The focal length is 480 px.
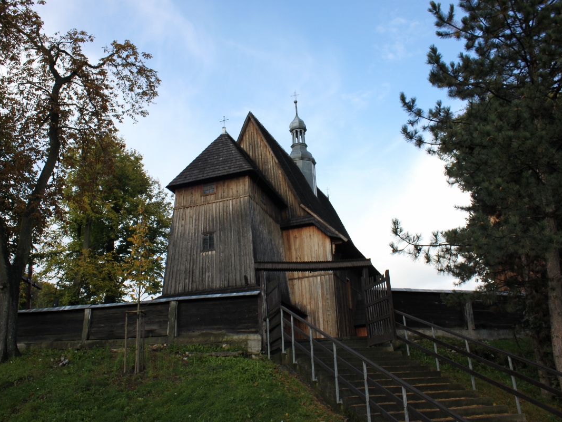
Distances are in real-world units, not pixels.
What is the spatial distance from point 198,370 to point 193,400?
1499 millimetres

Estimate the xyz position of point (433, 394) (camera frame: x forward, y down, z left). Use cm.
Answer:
(891, 341, -283)

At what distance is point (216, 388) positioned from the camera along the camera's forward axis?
28.7 ft

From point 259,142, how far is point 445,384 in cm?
1238

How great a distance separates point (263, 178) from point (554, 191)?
9.21 metres

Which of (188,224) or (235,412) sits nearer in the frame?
(235,412)

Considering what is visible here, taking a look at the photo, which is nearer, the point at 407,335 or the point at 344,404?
the point at 344,404

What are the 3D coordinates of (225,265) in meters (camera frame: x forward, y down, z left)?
(14.77, 1.68, 1.73)

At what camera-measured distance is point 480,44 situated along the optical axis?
10127mm

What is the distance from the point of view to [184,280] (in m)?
15.1

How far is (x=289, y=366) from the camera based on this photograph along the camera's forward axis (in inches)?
390

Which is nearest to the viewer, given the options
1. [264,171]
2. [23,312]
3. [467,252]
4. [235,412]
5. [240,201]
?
[235,412]

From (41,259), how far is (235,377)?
1754cm

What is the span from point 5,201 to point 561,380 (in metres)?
13.6

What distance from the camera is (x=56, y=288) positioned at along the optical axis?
2353 centimetres

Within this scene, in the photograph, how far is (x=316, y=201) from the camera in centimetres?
2291

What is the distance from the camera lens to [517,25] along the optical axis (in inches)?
382

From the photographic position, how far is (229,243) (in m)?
15.0

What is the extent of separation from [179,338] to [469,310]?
9.00m

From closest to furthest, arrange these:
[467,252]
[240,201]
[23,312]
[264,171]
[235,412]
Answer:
1. [235,412]
2. [467,252]
3. [23,312]
4. [240,201]
5. [264,171]

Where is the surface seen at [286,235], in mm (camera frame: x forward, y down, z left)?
(17778, 915, -210)

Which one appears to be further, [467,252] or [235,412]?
[467,252]

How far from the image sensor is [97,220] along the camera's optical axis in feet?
80.2
